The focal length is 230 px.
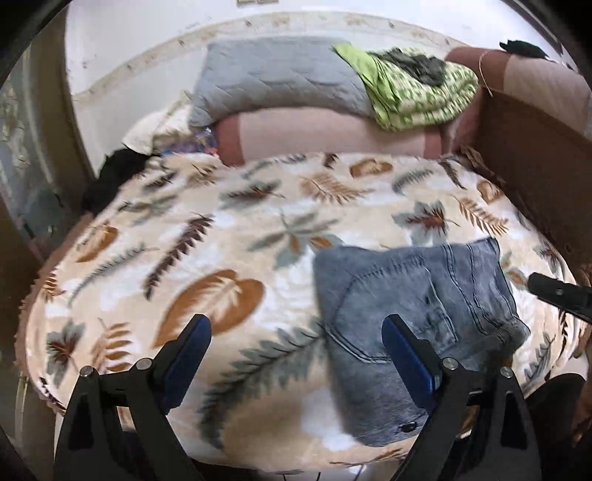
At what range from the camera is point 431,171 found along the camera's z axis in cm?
55.8

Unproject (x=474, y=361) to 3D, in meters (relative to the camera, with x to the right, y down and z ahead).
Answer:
(0.161, 0.096, 0.138)

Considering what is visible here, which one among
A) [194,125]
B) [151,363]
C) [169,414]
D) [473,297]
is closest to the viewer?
[151,363]

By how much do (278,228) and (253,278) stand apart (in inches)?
4.69

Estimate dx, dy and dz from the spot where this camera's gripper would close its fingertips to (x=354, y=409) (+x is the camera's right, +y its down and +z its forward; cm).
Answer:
(5.5, 10.8, 3.8)

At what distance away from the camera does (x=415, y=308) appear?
216 mm

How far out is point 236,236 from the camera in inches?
15.36

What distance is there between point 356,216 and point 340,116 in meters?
0.407

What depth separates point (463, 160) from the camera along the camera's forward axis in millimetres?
578

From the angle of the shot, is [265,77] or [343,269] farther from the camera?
[265,77]

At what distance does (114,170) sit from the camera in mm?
573

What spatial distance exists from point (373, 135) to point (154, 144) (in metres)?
0.747

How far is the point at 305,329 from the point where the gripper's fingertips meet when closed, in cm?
13.4

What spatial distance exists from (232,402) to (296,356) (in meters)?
0.087

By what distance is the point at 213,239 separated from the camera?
1.278ft

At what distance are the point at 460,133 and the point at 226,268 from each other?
2.929ft

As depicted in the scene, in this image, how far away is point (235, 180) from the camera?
0.579m

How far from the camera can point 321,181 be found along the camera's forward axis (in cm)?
52.4

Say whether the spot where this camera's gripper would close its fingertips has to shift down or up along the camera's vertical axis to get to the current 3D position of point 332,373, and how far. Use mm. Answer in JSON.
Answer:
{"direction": "down", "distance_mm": 88}

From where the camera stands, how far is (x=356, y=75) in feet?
1.685

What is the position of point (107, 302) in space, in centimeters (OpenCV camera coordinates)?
(-31.9, 8.1, 28.0)

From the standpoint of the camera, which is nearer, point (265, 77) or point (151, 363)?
point (151, 363)

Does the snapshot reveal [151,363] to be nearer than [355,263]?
Yes

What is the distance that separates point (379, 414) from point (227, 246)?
1.078ft

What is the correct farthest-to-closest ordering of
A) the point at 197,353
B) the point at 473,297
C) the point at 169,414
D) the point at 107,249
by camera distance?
the point at 107,249
the point at 473,297
the point at 169,414
the point at 197,353

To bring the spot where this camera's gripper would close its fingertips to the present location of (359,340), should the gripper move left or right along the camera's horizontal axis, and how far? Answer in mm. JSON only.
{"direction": "right", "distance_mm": 62}

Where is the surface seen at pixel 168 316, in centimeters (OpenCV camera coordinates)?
(-17.3, 8.4, 26.9)
